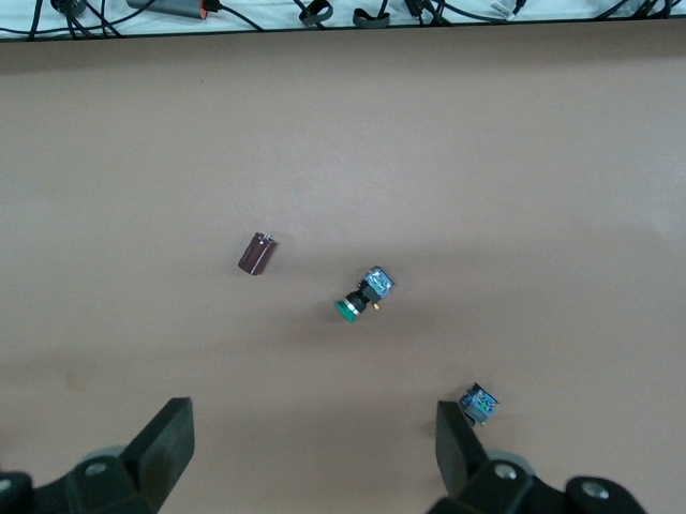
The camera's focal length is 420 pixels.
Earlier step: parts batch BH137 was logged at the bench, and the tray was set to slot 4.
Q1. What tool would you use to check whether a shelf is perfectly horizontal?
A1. A spirit level

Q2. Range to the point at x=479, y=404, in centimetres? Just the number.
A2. 55.6

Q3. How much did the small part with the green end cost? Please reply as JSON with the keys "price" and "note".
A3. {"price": null, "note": "The photo can't show what it cost."}

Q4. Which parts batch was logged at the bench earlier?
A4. Batch BH137

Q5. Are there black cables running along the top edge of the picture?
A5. Yes, several black cables run along the top.

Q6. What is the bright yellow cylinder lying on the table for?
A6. The cylinder is dark maroon, not yellow.

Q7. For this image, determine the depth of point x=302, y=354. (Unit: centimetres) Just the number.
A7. 57.5

